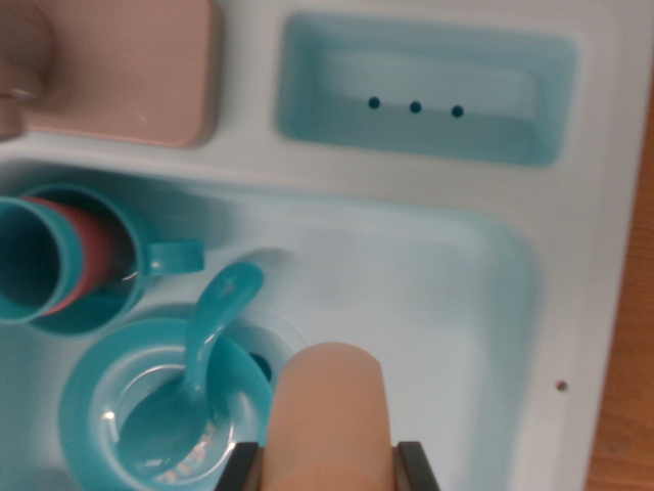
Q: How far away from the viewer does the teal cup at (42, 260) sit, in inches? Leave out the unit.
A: 9.7
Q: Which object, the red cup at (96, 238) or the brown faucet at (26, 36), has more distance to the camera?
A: red cup
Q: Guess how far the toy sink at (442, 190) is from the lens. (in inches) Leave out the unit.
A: 8.0
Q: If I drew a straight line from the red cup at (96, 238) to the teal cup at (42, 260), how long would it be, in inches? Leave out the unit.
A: 1.4
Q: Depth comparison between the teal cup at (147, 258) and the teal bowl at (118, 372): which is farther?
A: teal bowl
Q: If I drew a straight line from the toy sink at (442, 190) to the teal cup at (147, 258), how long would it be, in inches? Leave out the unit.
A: 4.4
